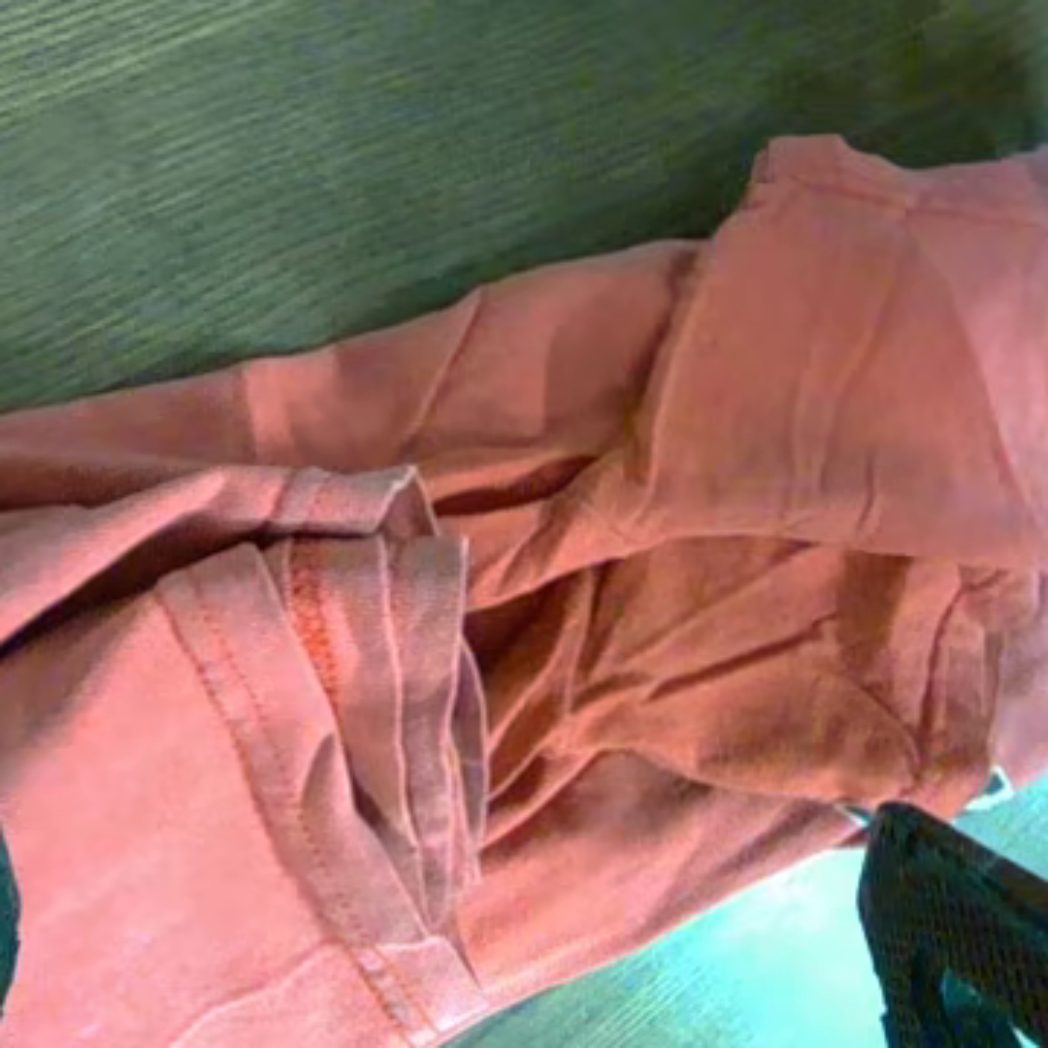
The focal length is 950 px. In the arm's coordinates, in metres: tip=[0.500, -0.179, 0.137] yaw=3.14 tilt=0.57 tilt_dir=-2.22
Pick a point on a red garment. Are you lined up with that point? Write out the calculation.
Red garment: at (769, 519)
Spot straight below the gripper: (227, 654)
Error right in the picture ~ 0.126 m
Error up in the picture ~ 0.034 m
Picture right, in the arm's axes = (cos(yaw), sin(yaw)) = (cos(3.14), sin(3.14)) = (-1.000, 0.002)
Picture up, in the arm's axes = (-sin(yaw), cos(yaw)) = (-0.002, -1.000)
Move = error right * picture right + error up * picture up = 0.126 * (-1.000, 0.002) + 0.034 * (-0.002, -1.000) = (-0.126, -0.034) m
Goal = tip + move = (0.500, -0.179) + (-0.126, -0.034) = (0.374, -0.213) m
Length of the move = sqrt((-0.126)**2 + (-0.034)**2) = 0.131 m
Lined up (within 0.02 m)? 0.131 >= 0.02, so no
